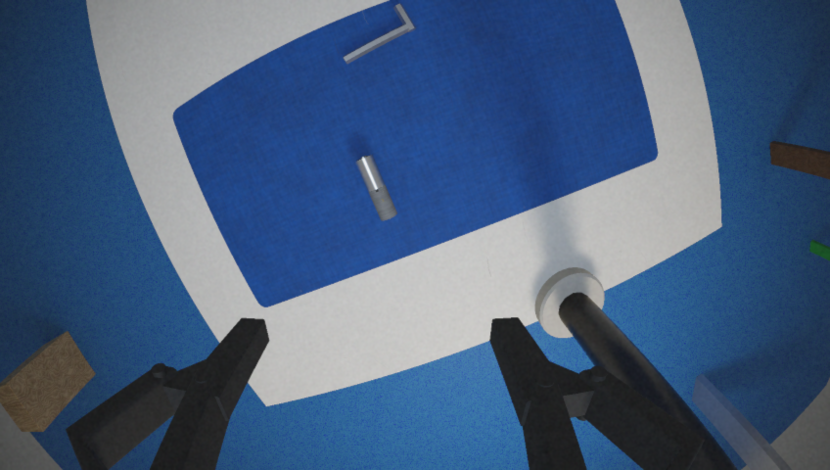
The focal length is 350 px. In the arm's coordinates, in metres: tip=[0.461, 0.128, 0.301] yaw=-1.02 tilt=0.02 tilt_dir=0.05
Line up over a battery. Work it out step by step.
Battery: at (376, 187)
Spot straight below the gripper: (391, 189)
Offset right in the picture ≈ -0.015 m
Offset up in the picture ≈ 0.004 m
Picture right, in the arm's axes = (cos(yaw), sin(yaw)) = (cos(-1.02), sin(-1.02)) = (0.523, -0.852)
Picture up, in the arm's axes = (-sin(yaw), cos(yaw)) = (0.852, 0.523)
Move = offset right × picture right + offset up × picture up = -0.015 × (0.523, -0.852) + 0.004 × (0.852, 0.523) = (-0.004, 0.015) m
Goal = tip + move = (0.461, 0.128) + (-0.004, 0.015) = (0.457, 0.143) m
Distance to move = √((-0.004)² + 0.015²) = 0.016 m
Lined up already (within 0.02 m)? 0.016 < 0.02, so yes
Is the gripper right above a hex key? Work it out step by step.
Hex key: at (384, 37)
Spot straight below the gripper: (391, 189)
Offset right in the picture ≈ -0.006 m
Offset up in the picture ≈ 0.153 m
Picture right, in the arm's axes = (cos(yaw), sin(yaw)) = (cos(-1.02), sin(-1.02)) = (0.523, -0.852)
Picture up, in the arm's axes = (-sin(yaw), cos(yaw)) = (0.852, 0.523)
Move = offset right × picture right + offset up × picture up = -0.006 × (0.523, -0.852) + 0.153 × (0.852, 0.523) = (0.127, 0.085) m
Goal = tip + move = (0.461, 0.128) + (0.127, 0.085) = (0.588, 0.213) m
Distance to move = √(0.127² + 0.085²) = 0.153 m
Lined up (within 0.02 m)? 0.153 ≥ 0.02, so no
